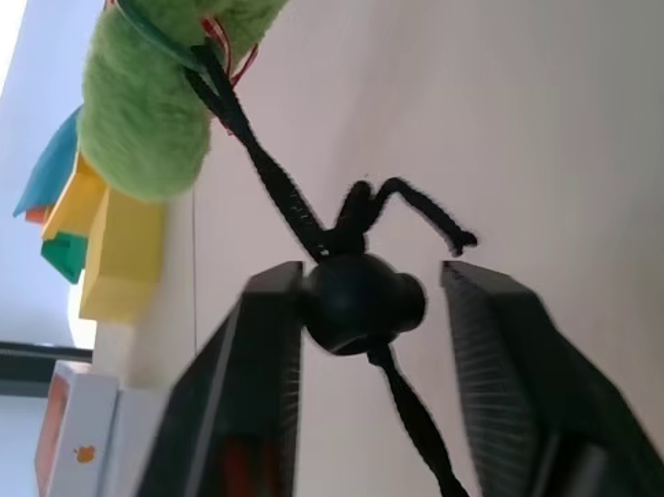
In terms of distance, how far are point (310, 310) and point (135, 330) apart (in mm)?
424

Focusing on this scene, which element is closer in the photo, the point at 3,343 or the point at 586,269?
the point at 586,269

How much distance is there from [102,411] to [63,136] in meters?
0.41

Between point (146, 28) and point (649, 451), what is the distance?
0.360ft

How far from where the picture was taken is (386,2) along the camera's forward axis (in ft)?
0.66

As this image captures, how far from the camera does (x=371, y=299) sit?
8.9 cm

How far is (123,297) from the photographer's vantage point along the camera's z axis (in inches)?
17.64

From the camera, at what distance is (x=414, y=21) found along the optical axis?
18.3 centimetres

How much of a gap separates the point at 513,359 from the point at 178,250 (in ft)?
1.16

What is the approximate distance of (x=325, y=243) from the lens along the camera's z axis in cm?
10.6

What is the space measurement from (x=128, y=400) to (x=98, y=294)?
0.466 feet

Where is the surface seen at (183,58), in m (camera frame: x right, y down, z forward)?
(-0.030, -0.038, 0.107)

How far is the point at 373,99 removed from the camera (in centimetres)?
19.6

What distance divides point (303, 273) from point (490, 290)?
0.04 meters

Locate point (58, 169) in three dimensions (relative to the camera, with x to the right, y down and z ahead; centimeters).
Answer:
(-30.1, -8.7, 58.7)

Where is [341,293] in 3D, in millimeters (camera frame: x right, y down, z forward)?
(2, 7, 91)

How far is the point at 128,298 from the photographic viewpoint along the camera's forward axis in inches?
17.77

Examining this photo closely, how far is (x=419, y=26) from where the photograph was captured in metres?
0.18

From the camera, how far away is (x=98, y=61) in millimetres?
112
